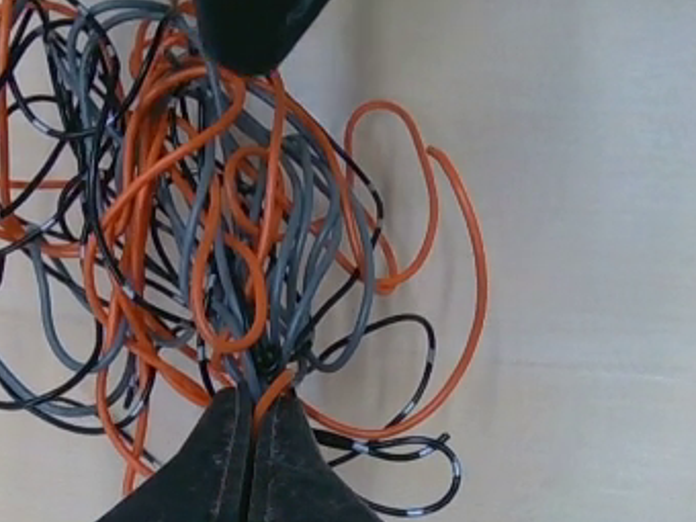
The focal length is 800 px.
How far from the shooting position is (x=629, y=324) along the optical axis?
208 millimetres

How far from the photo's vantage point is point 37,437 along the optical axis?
0.718 ft

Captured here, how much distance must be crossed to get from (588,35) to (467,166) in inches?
1.76

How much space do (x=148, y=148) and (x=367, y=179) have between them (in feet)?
0.230

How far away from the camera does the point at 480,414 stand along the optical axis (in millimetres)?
210

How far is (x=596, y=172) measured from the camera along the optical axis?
21.1 centimetres

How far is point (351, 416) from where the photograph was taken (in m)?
0.212

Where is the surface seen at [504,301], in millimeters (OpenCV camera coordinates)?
(40, 11, 211)

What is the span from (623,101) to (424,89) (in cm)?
5.0

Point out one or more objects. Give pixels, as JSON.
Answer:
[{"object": "cables", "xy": [228, 207]}]

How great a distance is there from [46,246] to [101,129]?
0.036 meters

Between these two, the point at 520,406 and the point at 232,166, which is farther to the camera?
the point at 520,406

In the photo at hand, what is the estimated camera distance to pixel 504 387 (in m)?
0.210

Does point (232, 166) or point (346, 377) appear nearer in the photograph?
point (232, 166)

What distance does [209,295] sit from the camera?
155 millimetres

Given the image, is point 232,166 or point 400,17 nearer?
point 232,166

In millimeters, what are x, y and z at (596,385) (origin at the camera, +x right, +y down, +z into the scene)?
(63, 32, 208)

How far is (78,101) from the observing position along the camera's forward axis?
167mm
